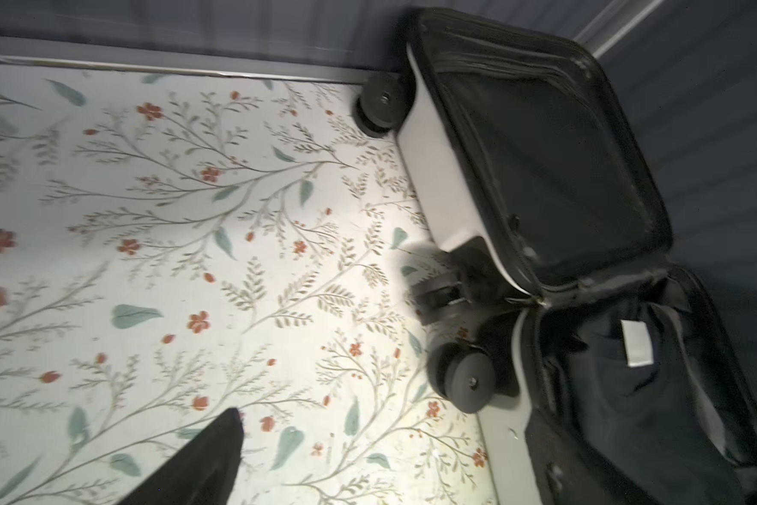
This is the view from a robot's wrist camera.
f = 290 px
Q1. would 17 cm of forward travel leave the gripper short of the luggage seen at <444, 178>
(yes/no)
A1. yes

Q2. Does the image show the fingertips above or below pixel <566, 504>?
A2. The fingertips appear above pixel <566, 504> in the image.

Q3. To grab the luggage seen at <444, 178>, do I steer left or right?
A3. Right!

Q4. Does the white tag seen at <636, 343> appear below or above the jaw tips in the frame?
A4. The white tag seen at <636, 343> appears above the jaw tips in the frame.

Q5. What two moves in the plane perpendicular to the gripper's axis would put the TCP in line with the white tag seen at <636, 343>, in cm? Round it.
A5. It's 29 cm right and 14 cm down in the gripper's frame.

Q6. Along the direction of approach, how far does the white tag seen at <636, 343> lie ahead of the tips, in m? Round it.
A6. Around 0.19 m to go.

